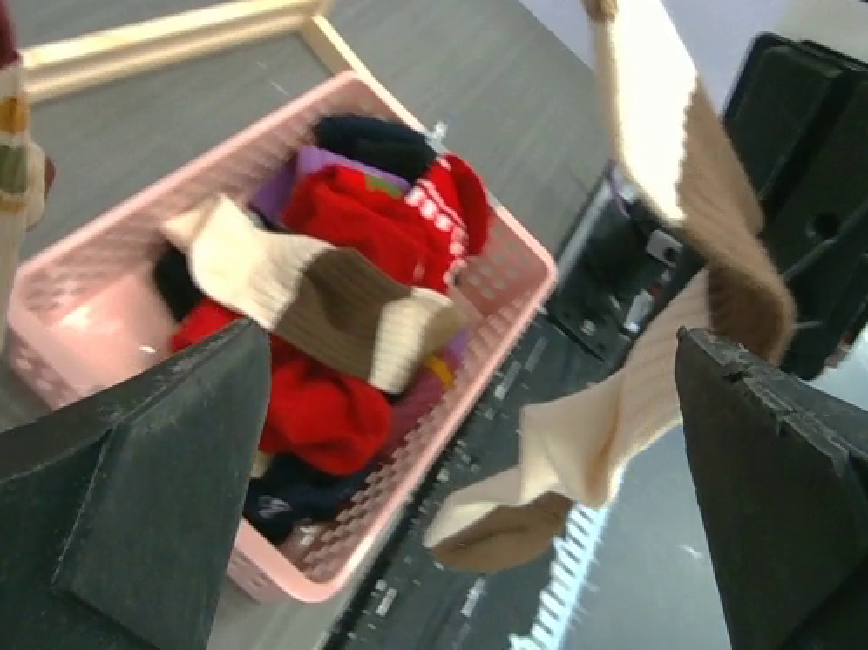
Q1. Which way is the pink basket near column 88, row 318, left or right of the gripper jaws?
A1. left

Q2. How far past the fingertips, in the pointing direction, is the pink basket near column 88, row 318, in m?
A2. about 0.155 m

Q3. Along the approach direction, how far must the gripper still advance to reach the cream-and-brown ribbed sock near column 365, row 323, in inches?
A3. about 6.4 in

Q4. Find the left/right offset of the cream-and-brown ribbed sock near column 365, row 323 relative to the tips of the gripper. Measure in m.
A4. left by 0.065 m

